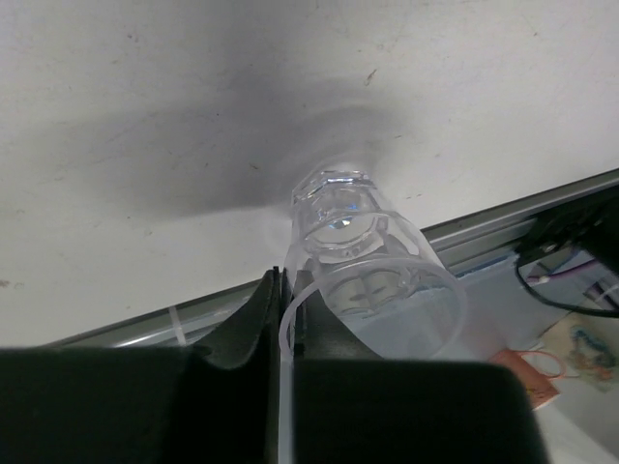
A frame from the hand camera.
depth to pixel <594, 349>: 72.1 centimetres.
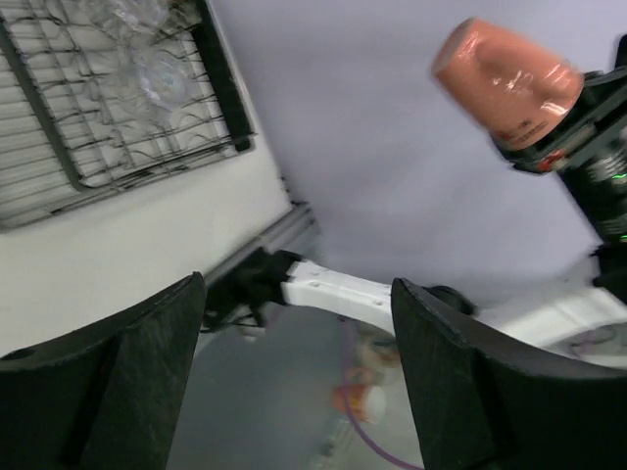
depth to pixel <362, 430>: 101.2 centimetres.
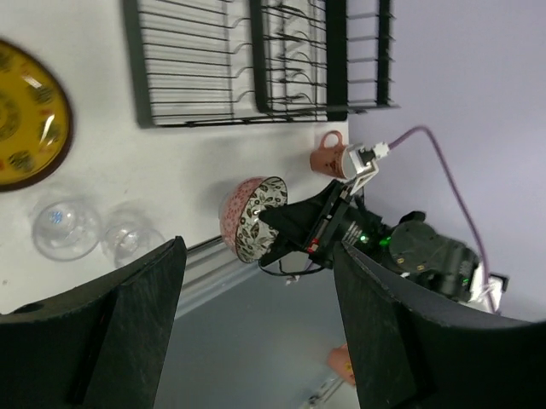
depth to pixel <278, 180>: 43.7 centimetres.
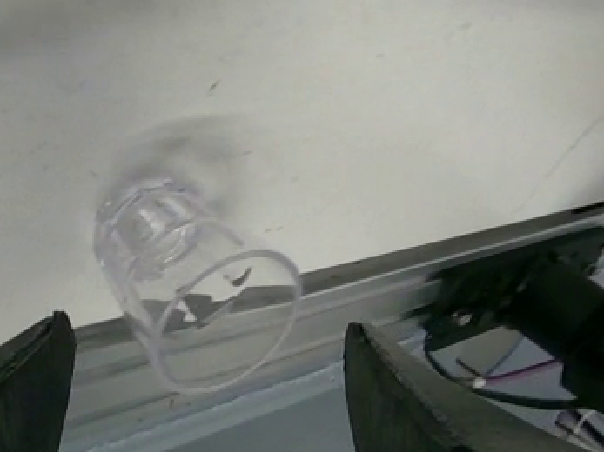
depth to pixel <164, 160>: 27.8 centimetres.
